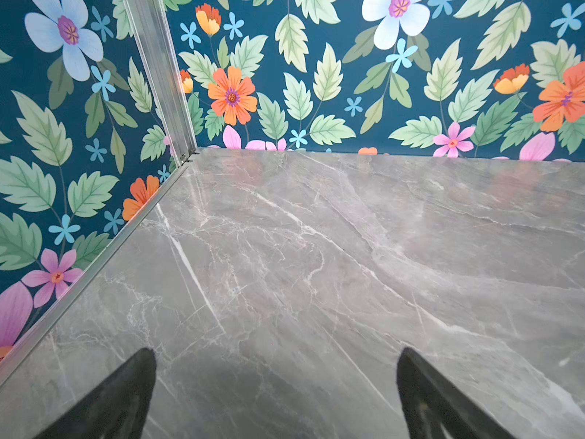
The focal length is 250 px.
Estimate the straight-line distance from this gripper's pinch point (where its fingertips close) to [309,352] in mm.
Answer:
100

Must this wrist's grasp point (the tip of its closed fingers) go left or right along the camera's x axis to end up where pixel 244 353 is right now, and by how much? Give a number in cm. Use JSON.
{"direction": "left", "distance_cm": 3.1}

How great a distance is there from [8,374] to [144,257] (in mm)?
129

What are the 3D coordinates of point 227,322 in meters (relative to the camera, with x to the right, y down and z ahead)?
(-0.055, 0.080, 0.200)

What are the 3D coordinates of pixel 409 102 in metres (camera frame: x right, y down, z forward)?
(0.180, -0.169, 0.389)

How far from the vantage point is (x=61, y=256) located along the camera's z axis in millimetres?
247

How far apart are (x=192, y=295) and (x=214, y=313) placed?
31mm

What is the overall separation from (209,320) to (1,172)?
8.59 inches

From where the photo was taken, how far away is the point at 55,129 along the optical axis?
0.24m

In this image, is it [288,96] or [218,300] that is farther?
[288,96]

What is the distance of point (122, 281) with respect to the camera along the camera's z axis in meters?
0.24

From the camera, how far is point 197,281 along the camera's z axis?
0.23 metres

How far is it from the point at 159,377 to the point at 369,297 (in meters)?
0.17

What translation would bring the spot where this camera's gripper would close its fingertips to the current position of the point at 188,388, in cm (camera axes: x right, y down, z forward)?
(-6.6, 5.8, 7.2)

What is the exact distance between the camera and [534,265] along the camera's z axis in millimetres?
244

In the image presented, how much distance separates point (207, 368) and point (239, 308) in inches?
1.92

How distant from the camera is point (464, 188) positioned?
342mm

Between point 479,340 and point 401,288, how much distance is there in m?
0.06

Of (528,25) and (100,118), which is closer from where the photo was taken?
(100,118)

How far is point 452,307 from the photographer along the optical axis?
211 millimetres

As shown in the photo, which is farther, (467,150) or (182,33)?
(467,150)

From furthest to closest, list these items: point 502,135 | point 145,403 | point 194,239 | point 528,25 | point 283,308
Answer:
point 502,135 > point 528,25 > point 194,239 > point 283,308 > point 145,403

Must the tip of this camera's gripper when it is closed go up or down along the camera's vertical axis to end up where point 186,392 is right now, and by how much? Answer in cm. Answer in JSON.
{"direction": "down", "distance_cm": 6.0}

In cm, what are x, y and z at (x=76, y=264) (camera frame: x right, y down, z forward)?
(-24.3, 4.7, 26.0)

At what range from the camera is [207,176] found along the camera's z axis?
390 mm

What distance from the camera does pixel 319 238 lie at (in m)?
0.27

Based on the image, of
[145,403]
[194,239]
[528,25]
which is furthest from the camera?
[528,25]
